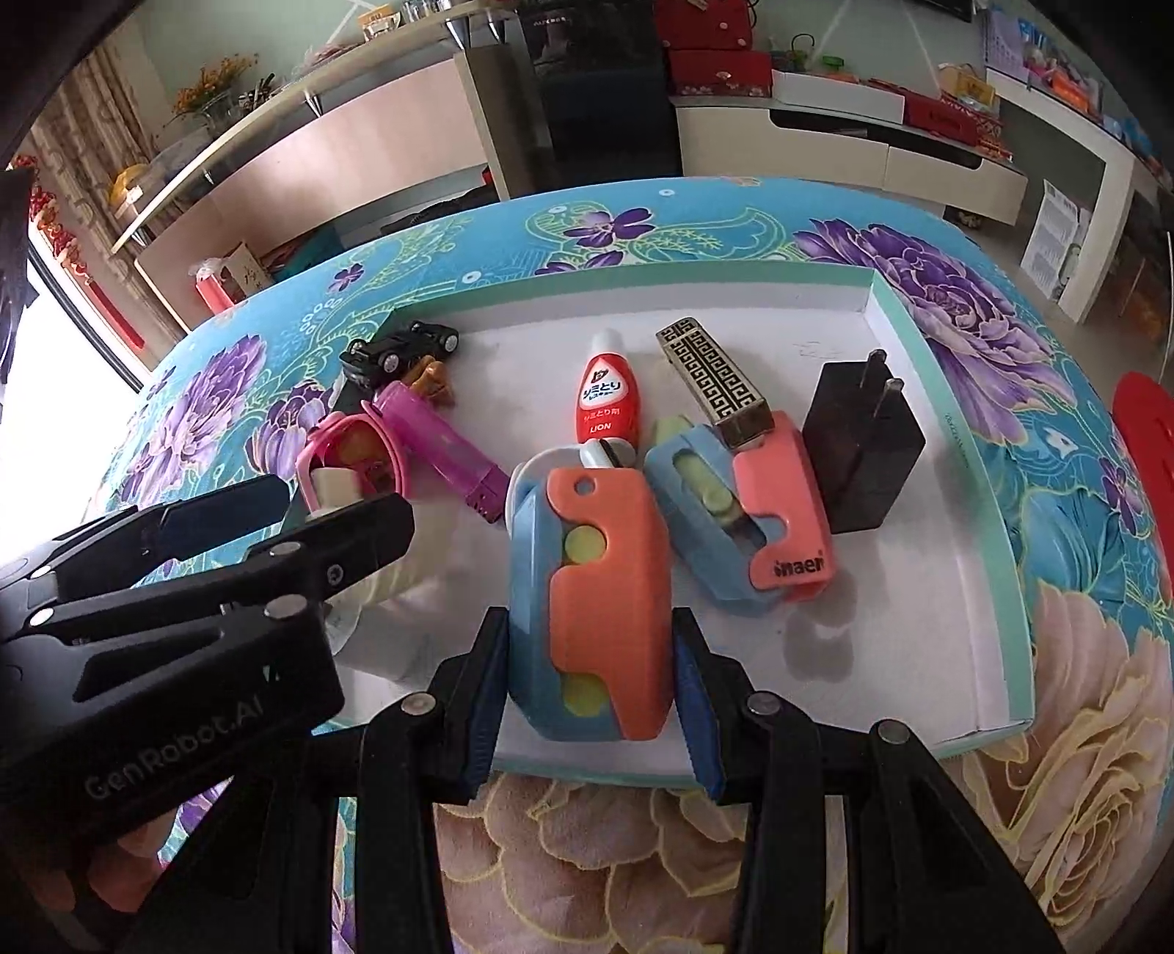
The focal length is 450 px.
If the two objects switched spots, which would shift left in the camera's view, the black charger at (862, 435) or the blue-and-orange toy at (588, 541)? -> The black charger
If the image were flipped horizontally, which would be further left, the blue-and-orange toy at (588, 541) or the black charger at (862, 435)? -> The black charger
